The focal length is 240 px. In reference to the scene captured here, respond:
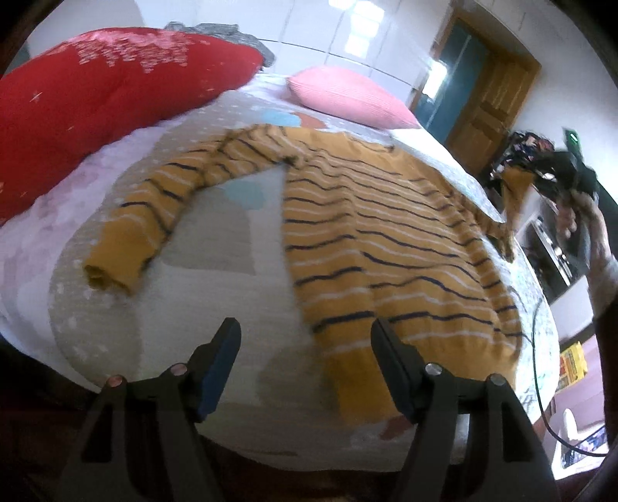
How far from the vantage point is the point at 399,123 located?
58.9 cm

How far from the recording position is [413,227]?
0.31 meters

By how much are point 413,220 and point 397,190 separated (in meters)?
0.07

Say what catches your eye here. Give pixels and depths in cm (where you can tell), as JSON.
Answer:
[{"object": "bed", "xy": [232, 294], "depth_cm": 17.8}, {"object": "red cushion", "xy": [97, 104]}, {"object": "yellow striped sweater", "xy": [390, 239], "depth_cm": 27.2}, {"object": "pink pillow", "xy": [348, 97], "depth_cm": 54.1}]

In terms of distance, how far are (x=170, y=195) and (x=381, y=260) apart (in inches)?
8.83

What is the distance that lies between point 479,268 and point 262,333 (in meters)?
0.33

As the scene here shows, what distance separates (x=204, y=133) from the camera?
0.34 m

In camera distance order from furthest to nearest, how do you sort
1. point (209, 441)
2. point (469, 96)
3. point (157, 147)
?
point (469, 96)
point (157, 147)
point (209, 441)

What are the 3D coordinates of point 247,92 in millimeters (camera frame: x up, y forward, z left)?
(567, 646, 198)

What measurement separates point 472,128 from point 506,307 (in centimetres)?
311.3

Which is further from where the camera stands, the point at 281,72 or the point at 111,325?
the point at 281,72

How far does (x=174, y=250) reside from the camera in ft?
0.61

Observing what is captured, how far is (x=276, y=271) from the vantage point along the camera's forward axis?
0.21 metres

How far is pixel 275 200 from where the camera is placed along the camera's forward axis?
275 millimetres

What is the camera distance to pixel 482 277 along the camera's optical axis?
285 millimetres

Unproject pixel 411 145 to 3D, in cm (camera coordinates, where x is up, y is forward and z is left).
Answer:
(36.6, 65.0, -33.9)

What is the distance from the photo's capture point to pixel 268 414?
13.7 cm

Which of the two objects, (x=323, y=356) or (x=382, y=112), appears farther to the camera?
(x=382, y=112)
